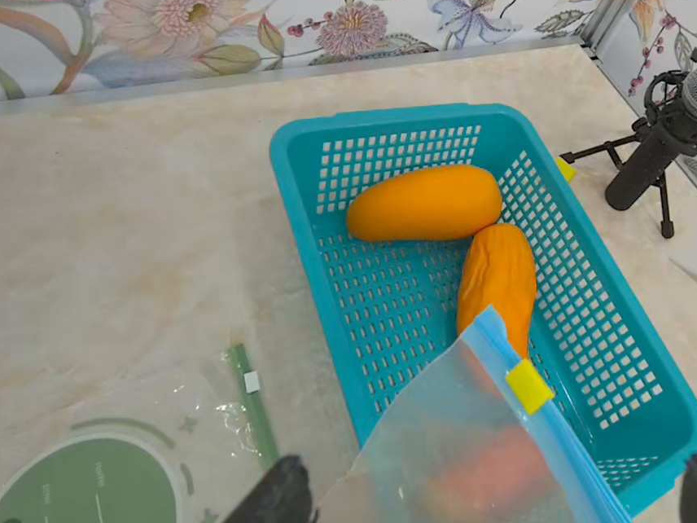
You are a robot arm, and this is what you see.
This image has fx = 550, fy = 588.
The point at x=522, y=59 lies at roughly 30 inches from the camera.
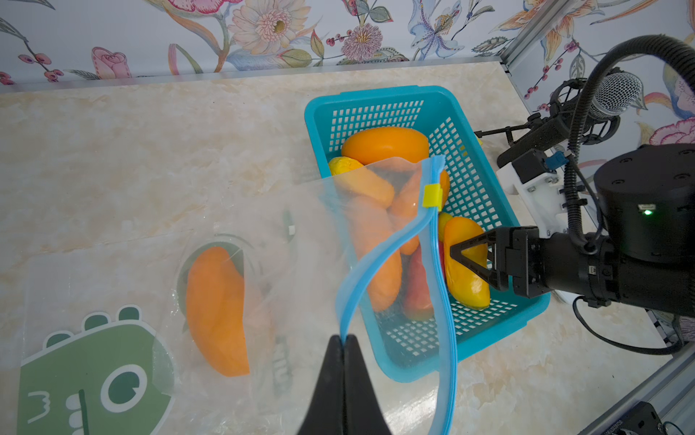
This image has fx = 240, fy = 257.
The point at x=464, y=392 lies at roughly 14 inches from the camera.
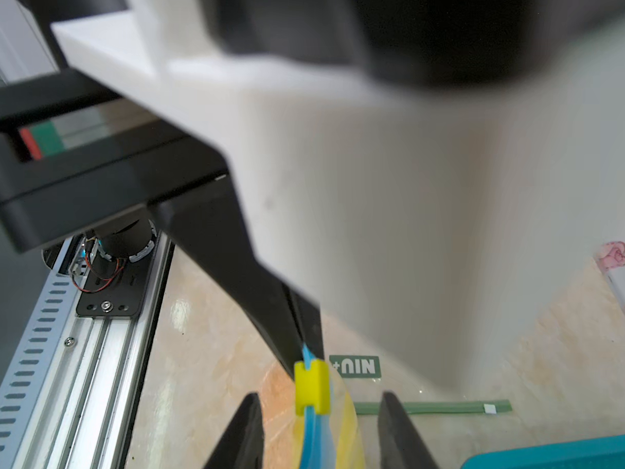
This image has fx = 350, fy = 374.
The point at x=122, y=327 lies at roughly 17 inches from the camera.
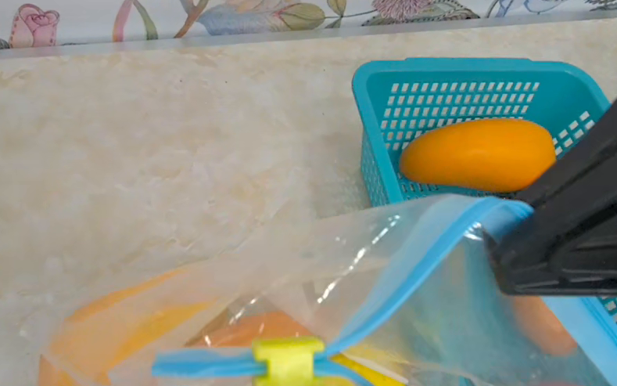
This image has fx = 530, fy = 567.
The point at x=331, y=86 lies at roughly 24 inches from the camera.
